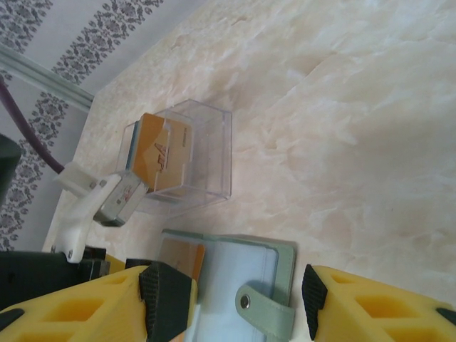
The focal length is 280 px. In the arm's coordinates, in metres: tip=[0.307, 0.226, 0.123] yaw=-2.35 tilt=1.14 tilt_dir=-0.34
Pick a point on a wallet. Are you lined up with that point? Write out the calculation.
Wallet: at (246, 277)
Going straight down, the gripper lands at: (356, 302)
Error right in the picture: about -0.080 m
Error up in the picture: about 0.023 m
Picture right, in the arm's axes = (cos(yaw), sin(yaw)) = (cos(-2.35), sin(-2.35)) = (-0.703, -0.711)
Picture up, in the arm's axes = (-sin(yaw), cos(yaw)) = (0.711, -0.703)
Move = error right * picture right + error up * picture up = -0.080 * (-0.703, -0.711) + 0.023 * (0.711, -0.703) = (0.073, 0.041) m
Target = tip + move = (0.307, 0.226) + (0.073, 0.041) = (0.380, 0.267) m
Distance to move = sqrt(0.073^2 + 0.041^2) = 0.084 m
Lined up (within 0.02 m)? 0.084 >= 0.02, so no
